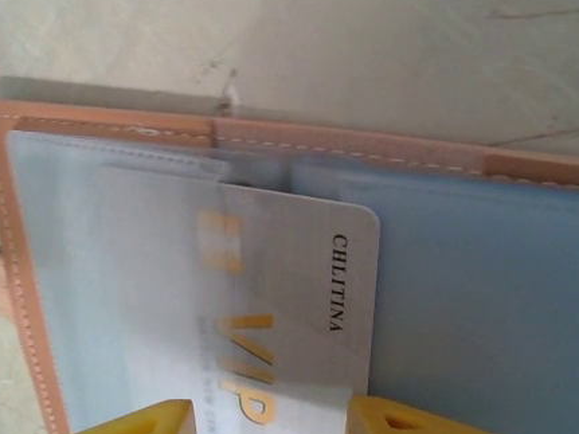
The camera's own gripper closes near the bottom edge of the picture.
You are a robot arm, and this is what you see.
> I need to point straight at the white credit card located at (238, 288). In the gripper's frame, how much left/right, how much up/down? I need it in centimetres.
It's 0.6 cm left and 2.1 cm up.
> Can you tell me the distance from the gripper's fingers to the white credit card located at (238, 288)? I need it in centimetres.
Something like 2.5 cm.
